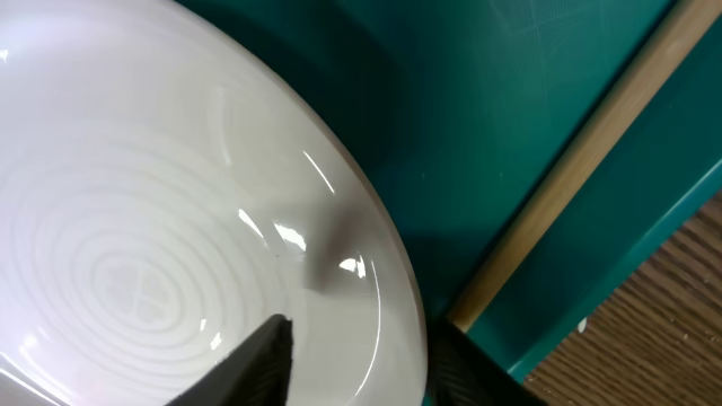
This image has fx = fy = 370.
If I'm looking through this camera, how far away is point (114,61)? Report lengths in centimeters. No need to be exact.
Roughly 9 centimeters from the viewpoint.
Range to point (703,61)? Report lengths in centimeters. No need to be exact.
It's roughly 7 centimeters from the lens.
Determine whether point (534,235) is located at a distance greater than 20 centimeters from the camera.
No
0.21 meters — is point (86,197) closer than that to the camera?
Yes
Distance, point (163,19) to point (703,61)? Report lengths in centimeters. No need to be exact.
roughly 12 centimeters
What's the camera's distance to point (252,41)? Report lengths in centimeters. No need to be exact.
I'd say 9 centimeters.
